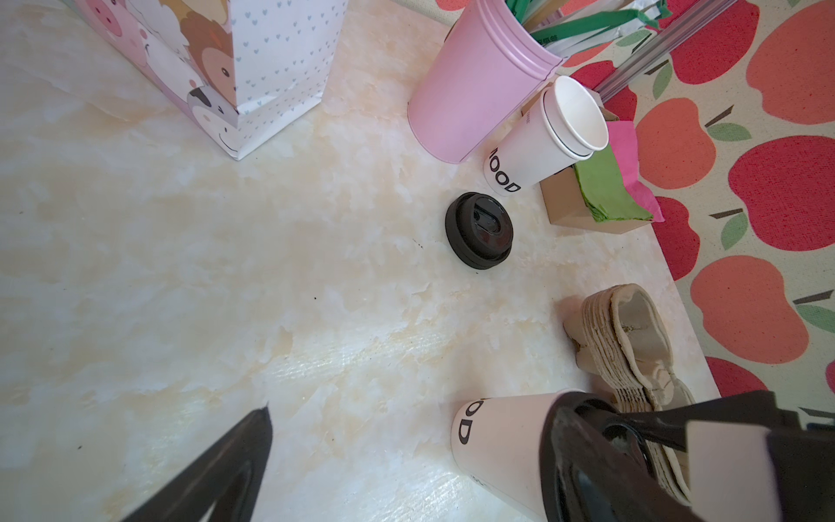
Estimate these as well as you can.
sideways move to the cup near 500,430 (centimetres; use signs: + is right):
+6.8
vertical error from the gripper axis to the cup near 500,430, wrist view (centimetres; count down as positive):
+11.7
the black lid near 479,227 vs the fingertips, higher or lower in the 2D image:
higher
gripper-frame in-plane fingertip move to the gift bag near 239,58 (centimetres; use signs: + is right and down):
[-10.1, -10.8]
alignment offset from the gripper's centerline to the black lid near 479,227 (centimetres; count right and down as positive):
[+8.2, +3.5]
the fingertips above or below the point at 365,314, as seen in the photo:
below
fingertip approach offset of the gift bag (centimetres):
14.6
